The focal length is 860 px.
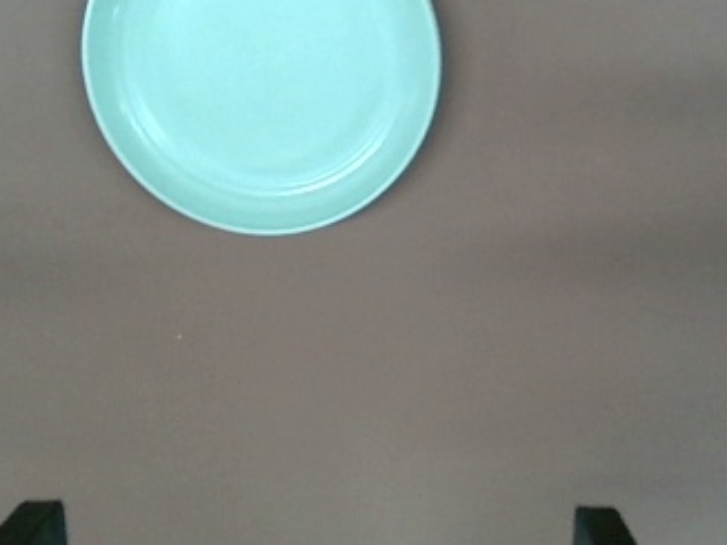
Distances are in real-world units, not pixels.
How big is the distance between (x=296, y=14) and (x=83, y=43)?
0.118m

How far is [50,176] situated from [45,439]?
0.193m

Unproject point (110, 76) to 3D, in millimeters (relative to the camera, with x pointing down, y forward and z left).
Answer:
(-111, 484, 143)

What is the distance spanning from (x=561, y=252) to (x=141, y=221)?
26.3 centimetres

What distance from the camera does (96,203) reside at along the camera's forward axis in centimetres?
53.6

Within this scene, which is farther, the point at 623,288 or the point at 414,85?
the point at 623,288

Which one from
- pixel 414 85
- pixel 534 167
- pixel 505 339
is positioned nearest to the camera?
pixel 414 85

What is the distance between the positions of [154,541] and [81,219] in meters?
0.250

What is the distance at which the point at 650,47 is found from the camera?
1.592ft

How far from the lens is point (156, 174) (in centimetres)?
50.4

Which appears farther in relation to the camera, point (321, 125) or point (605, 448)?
point (605, 448)

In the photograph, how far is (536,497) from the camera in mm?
612

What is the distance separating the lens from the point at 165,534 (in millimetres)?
638

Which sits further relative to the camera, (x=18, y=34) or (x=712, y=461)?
(x=712, y=461)

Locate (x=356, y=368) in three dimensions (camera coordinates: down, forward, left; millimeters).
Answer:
(62, 576, 4)

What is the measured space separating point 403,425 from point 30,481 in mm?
269

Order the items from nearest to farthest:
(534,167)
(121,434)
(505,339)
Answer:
(534,167), (505,339), (121,434)

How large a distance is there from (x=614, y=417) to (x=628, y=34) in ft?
0.838

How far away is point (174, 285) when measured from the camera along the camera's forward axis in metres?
0.557

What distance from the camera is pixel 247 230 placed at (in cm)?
51.2

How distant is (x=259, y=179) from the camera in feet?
1.691

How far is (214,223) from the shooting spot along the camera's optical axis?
1.675ft

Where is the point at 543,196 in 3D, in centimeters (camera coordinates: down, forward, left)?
(-4.7, 52.3, -11.0)
